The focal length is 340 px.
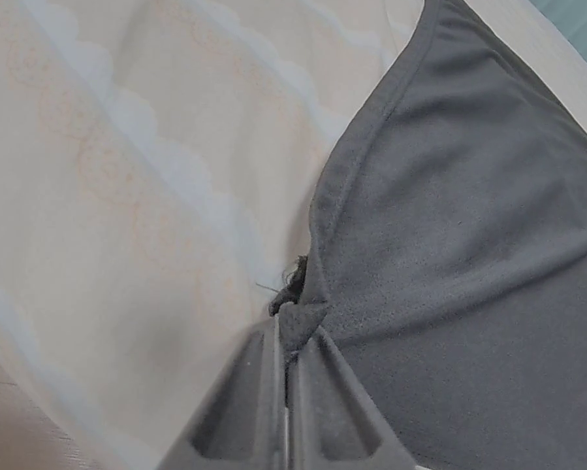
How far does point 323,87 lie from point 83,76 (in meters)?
0.112

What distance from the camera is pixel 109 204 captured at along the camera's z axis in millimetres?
99

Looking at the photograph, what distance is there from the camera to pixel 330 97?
0.524 ft

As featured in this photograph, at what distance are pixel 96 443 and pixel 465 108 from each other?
10.40 inches

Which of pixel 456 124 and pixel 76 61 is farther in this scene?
pixel 456 124

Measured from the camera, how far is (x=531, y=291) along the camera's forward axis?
0.179 metres

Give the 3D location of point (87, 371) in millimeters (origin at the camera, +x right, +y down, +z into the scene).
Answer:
(-57, 41, 88)

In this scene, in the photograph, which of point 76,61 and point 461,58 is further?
point 461,58

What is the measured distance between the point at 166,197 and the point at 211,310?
0.128 feet

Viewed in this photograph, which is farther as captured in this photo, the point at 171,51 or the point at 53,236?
the point at 171,51

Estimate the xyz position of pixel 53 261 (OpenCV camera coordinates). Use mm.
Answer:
(-70, 11, 89)

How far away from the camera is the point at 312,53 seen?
0.168m

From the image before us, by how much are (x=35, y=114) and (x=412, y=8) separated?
0.315 m

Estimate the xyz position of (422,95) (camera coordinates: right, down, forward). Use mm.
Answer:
(81, -83, 191)

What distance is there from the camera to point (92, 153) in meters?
0.100

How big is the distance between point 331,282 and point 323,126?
0.234 feet

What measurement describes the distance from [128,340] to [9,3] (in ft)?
0.487

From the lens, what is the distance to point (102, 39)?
11.3cm

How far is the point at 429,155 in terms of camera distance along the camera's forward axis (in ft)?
0.575

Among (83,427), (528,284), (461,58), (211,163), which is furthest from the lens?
(461,58)

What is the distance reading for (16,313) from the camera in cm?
8.4

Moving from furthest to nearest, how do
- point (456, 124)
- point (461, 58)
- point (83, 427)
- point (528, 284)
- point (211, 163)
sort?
point (461, 58)
point (456, 124)
point (528, 284)
point (211, 163)
point (83, 427)

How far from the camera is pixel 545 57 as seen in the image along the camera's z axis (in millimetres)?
479
